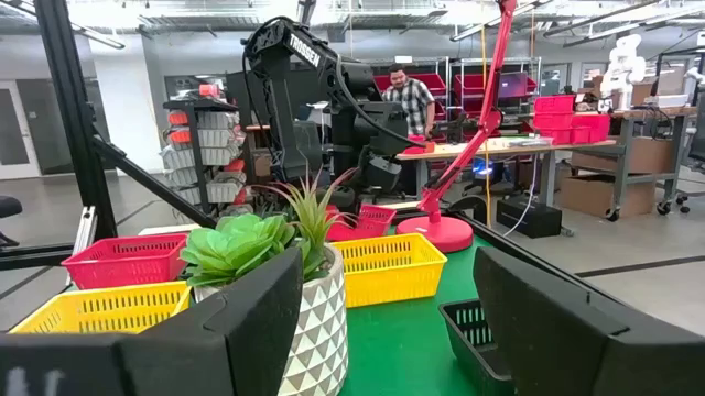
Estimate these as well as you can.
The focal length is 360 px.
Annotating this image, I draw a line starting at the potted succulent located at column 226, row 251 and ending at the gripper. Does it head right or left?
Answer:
right
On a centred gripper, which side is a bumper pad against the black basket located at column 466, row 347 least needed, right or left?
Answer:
left
